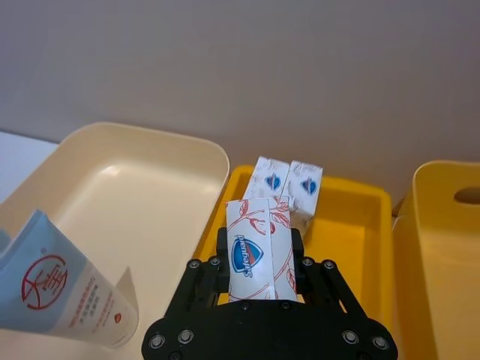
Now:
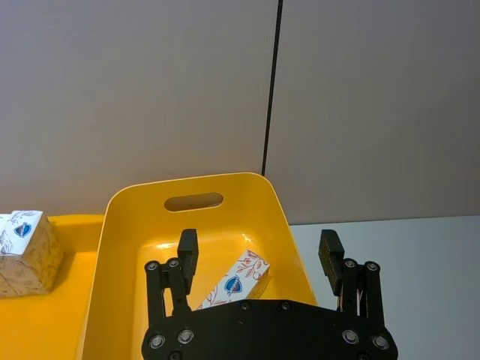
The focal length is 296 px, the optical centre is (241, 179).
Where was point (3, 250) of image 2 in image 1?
[295, 204]
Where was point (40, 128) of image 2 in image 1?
[371, 71]
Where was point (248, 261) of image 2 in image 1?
out of view
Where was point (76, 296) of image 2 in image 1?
hidden
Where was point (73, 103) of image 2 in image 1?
[447, 41]
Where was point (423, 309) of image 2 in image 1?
out of view
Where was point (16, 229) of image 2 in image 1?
[302, 184]
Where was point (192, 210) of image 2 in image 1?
out of view
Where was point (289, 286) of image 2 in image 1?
out of view
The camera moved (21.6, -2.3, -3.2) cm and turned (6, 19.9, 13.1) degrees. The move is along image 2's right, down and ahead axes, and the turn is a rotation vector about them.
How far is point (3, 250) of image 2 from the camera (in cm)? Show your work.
Same point in image 1: (295, 204)
Lens distortion: small
Corrected for the turn = (295, 204) rotated by (-6, -19.9, -13.1) degrees = (200, 234)
Disparity in x = 200 - 3 = 197 px
Pixels from centre = 200 - 241 = -41 px
Depth = (focal length × move right - pixels from centre × move ahead) / disparity = (296 × 21.6 - (-41) × (-3.2)) / 197 = (6393.6 - 131.2) / 197 = 6262.4 / 197 = 31.8 cm
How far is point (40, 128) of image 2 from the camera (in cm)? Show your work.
Same point in image 1: (371, 71)
Lens distortion: small
Corrected for the turn = (371, 71) rotated by (-6, -19.9, -13.1) degrees = (238, 98)
Disparity in x = 238 - 40 = 198 px
Pixels from centre = 238 - 241 = -3 px
Depth = (focal length × move right - pixels from centre × move ahead) / disparity = (296 × 21.6 - (-3) × (-3.2)) / 198 = (6393.6 - 9.6) / 198 = 6384 / 198 = 32.2 cm
